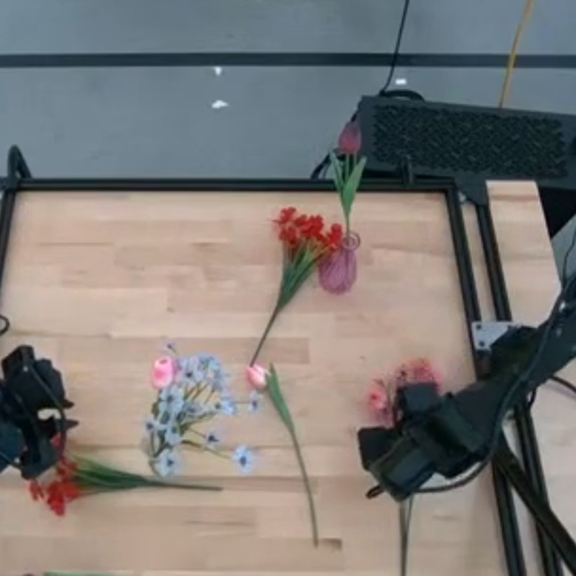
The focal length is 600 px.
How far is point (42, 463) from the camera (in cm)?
76.3
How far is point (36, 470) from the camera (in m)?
0.77
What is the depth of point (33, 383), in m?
0.78
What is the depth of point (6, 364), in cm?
85.4
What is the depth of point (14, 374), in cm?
84.6
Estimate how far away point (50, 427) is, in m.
0.81
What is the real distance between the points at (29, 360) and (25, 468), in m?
0.14
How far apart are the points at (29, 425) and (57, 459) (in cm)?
6.4
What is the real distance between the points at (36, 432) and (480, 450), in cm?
55.1
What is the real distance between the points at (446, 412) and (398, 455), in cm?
9.3
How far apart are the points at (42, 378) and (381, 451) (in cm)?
48.2
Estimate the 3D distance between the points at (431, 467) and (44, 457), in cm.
48.5
